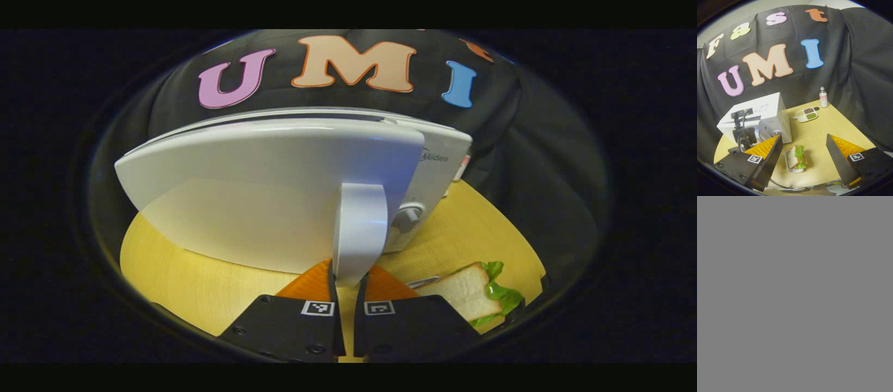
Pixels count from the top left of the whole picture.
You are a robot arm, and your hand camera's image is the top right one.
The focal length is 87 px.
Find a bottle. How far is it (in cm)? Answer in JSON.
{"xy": [823, 97], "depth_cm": 63.4}
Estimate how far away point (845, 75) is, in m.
0.74
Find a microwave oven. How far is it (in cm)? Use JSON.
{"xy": [764, 114], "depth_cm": 33.8}
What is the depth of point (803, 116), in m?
0.63
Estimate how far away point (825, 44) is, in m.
0.58
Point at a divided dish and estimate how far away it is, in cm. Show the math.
Position in the image: (807, 114)
Edge pixels: (795, 118), (816, 111)
Apparent span = √((816 − 795)² + (118 − 111)²) = 22 px
Physical span ≈ 16.3 cm
Distance from the camera = focal length × physical span / apparent span = 87 × 16.3 / 22 = 64.5 cm
